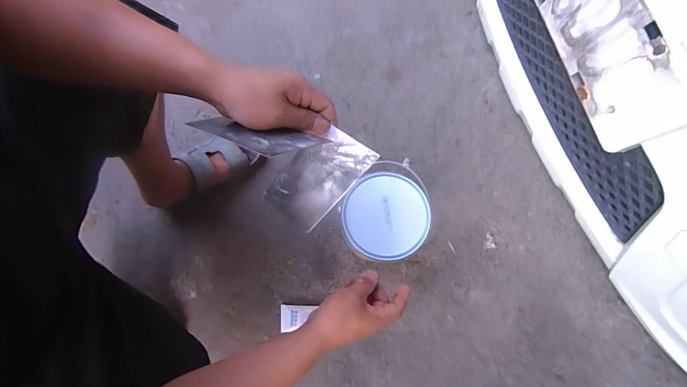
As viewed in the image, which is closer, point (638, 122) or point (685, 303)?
point (638, 122)

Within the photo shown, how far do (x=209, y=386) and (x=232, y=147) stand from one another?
19.67 inches

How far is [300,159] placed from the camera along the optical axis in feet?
1.215

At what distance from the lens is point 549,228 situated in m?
0.723

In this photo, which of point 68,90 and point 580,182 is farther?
point 580,182

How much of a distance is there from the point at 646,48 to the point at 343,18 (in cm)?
62.1

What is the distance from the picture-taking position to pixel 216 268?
2.377 ft

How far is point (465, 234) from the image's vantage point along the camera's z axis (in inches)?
28.58

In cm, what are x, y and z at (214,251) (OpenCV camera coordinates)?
(-28.8, 13.0, 73.0)

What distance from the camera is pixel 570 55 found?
1.851ft

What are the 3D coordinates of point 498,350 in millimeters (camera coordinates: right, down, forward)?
(325, 329, 684)

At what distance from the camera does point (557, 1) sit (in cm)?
57.1

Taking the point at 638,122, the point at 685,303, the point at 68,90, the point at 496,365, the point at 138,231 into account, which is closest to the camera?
the point at 68,90

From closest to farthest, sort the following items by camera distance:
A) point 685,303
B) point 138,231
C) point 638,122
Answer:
point 638,122
point 685,303
point 138,231

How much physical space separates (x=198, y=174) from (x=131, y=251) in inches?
10.73

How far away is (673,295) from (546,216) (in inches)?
9.39

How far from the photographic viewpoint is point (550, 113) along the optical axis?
2.212ft

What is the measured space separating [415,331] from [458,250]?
0.198 m

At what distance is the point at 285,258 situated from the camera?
27.94 inches

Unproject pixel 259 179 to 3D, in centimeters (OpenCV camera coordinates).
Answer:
(-19.0, -3.2, 73.4)

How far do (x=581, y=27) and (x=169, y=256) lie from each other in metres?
0.923

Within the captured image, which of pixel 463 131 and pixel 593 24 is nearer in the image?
pixel 593 24

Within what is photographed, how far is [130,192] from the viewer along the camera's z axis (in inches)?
29.17
